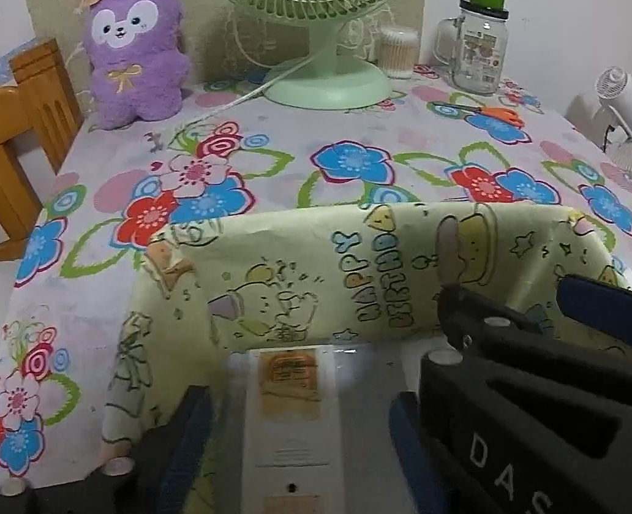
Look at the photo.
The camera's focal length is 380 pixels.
(1) Compare the depth of the point at x=172, y=66 and the white remote control at pixel x=294, y=476; which is closer to the camera?
Solution: the white remote control at pixel x=294, y=476
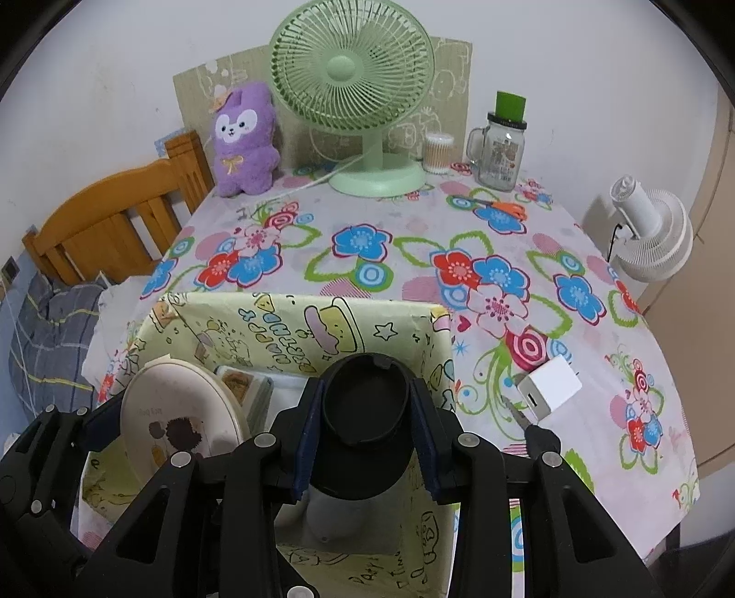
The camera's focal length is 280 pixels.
(2) Compare the depth of the open pale-yellow cartoon-printed paper box at pixel x=322, y=327 and the point at x=296, y=279; which is closer to the camera?
Solution: the open pale-yellow cartoon-printed paper box at pixel x=322, y=327
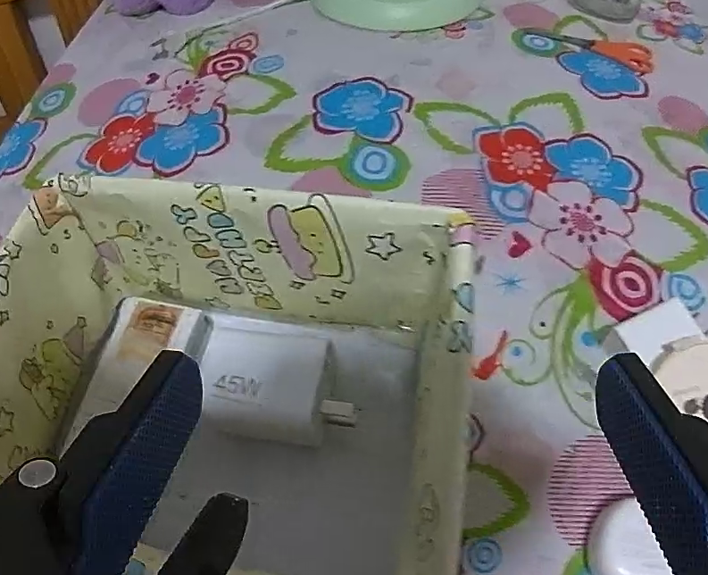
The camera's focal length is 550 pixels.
(3) Compare the depth of the point at x=212, y=80 and the white cube plug at pixel x=657, y=327; which is closer to the camera?
Solution: the white cube plug at pixel x=657, y=327
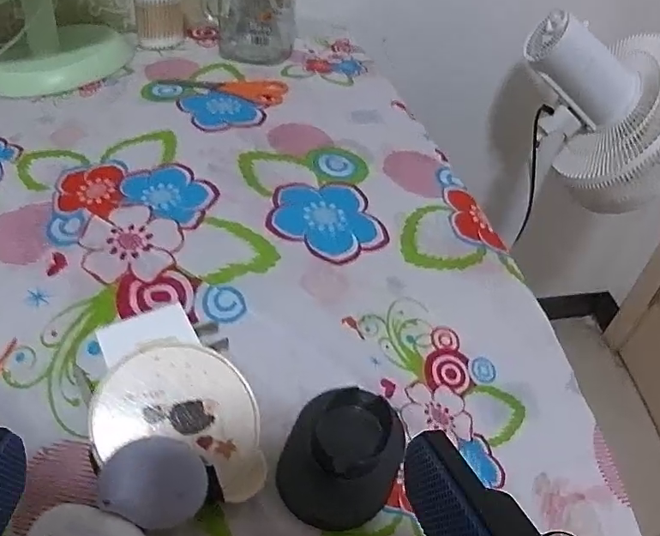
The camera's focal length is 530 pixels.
(4) Compare the depth of the round white compact at pixel x=173, y=402 and the point at x=83, y=352; which is closer to the camera?
Solution: the round white compact at pixel x=173, y=402
